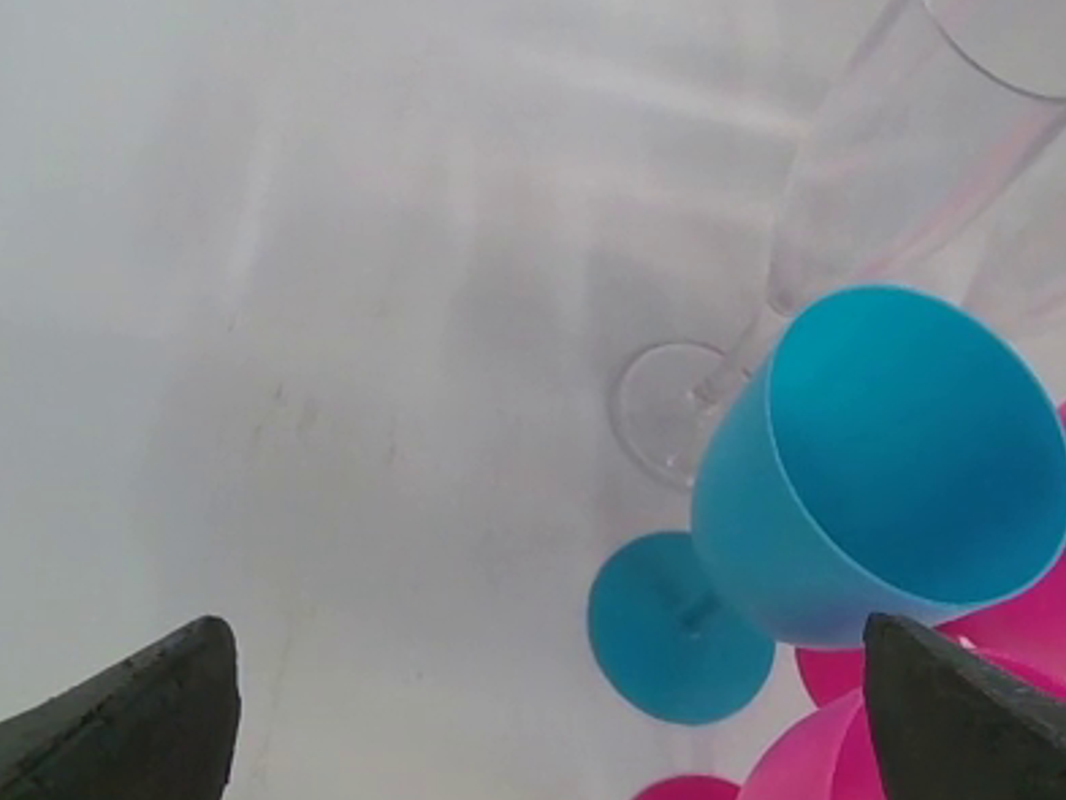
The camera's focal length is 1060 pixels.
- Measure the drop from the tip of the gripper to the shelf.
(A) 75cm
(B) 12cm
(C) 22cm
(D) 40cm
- C
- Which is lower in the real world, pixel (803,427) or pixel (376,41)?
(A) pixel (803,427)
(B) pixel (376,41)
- B
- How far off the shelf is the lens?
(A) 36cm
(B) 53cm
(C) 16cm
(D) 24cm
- A
